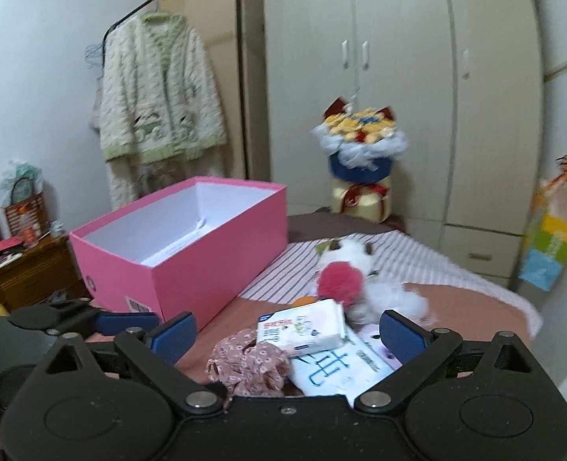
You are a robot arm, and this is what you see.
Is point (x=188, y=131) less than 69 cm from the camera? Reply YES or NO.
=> NO.
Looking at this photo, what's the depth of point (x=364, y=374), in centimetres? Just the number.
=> 21.4
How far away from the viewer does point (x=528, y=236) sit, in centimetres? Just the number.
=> 62.7
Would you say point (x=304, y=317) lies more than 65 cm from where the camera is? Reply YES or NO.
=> NO.
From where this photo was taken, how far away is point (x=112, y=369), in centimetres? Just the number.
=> 7.5
